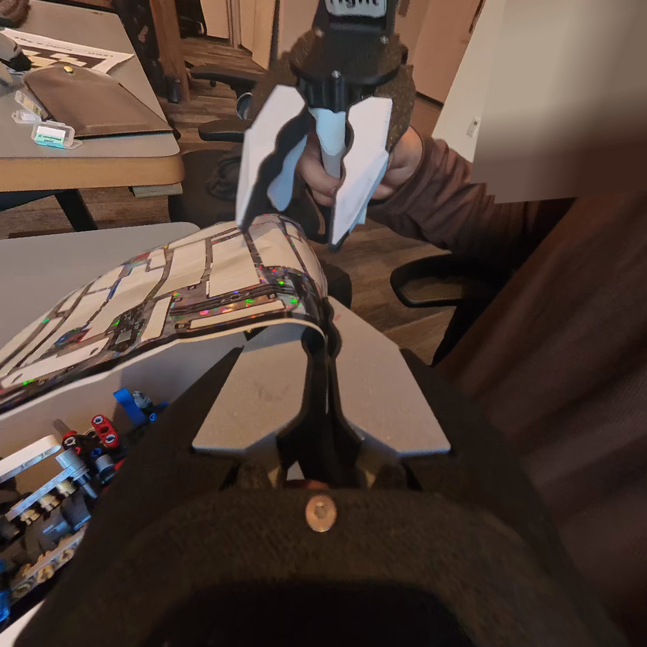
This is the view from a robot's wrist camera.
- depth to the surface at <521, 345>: 17 cm.
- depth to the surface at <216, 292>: 11 cm.
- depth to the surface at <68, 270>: 28 cm.
